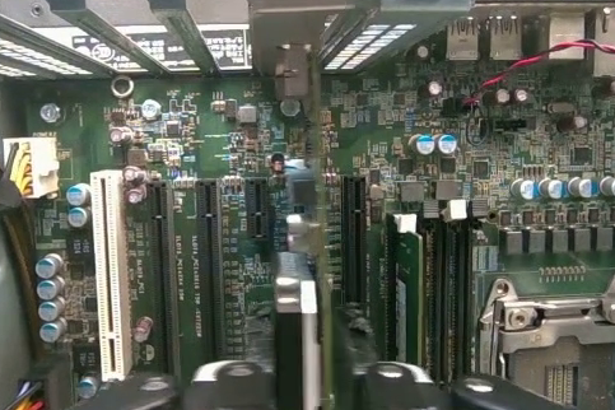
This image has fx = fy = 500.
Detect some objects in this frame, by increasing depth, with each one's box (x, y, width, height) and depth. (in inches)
green RAM module: [396, 230, 29, 134]; 7.8 in
white PCI slot: [90, 171, 42, 210]; 7.9 in

